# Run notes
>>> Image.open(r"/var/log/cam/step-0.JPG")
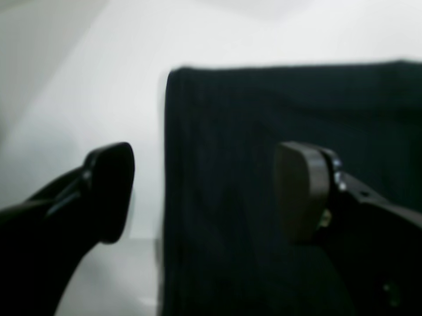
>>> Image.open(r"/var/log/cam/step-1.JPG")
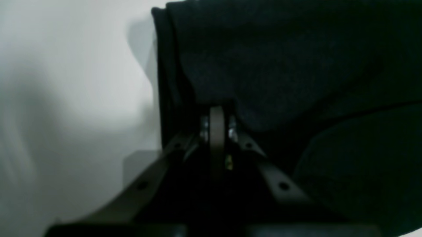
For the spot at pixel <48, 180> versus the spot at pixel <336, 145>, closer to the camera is the spot at pixel <336, 145>.
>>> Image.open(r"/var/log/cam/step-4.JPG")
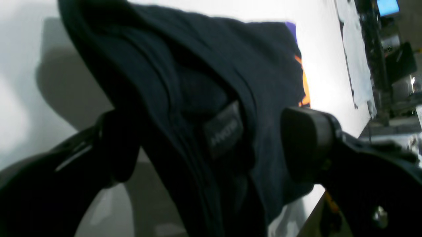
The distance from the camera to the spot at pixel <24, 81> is 0.08 m.
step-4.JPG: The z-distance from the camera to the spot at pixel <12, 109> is 0.08 m.
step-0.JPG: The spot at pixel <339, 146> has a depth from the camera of 0.19 m.
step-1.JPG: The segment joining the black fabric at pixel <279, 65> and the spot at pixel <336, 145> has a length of 0.07 m.
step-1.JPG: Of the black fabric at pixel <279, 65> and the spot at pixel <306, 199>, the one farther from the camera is the black fabric at pixel <279, 65>.
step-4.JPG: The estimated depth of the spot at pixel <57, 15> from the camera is 0.09 m.
